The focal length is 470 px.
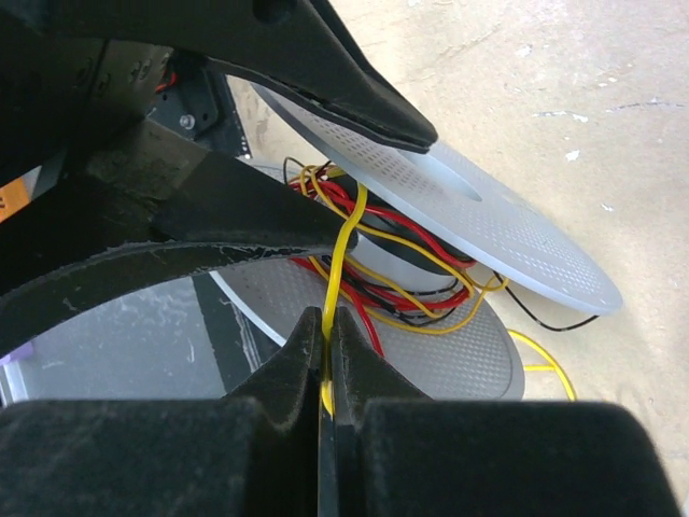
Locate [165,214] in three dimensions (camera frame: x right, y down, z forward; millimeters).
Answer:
(-43, -11, 112)

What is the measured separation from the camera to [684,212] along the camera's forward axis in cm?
26.0

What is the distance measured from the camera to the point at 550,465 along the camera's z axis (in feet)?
0.103

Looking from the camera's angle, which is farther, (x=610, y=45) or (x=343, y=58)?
(x=610, y=45)

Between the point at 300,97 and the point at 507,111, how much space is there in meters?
0.231

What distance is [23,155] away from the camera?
0.088 metres

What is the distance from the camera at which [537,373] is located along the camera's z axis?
0.308m

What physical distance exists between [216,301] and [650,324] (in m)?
0.339

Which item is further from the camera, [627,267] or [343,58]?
[627,267]

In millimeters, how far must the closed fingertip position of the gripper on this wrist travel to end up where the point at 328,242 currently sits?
23

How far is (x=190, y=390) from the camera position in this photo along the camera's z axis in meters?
0.471

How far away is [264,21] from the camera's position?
84 mm

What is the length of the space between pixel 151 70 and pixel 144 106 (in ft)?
0.041

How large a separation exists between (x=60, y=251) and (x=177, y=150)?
0.194ft

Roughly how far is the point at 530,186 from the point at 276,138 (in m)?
0.206

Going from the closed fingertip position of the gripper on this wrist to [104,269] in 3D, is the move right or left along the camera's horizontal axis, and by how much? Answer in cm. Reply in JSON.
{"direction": "left", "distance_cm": 4.5}

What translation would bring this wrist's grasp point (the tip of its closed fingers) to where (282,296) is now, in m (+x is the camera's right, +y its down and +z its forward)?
(-0.018, -0.003, 0.029)

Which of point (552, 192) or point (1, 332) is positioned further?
point (552, 192)

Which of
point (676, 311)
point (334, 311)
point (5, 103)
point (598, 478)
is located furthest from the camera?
point (676, 311)

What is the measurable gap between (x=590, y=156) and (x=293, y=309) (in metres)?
0.210

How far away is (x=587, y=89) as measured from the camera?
0.909 ft

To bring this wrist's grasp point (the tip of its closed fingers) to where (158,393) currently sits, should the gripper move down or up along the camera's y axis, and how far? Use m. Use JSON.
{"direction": "down", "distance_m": 0.127}

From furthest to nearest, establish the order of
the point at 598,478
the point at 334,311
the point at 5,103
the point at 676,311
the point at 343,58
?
the point at 676,311 > the point at 334,311 > the point at 343,58 > the point at 5,103 > the point at 598,478

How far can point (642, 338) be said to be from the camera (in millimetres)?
277

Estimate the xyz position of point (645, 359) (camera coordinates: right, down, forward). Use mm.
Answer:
(177, 59, 277)

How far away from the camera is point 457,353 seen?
0.706 feet

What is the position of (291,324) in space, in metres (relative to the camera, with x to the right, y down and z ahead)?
(-0.020, 0.024, 0.170)
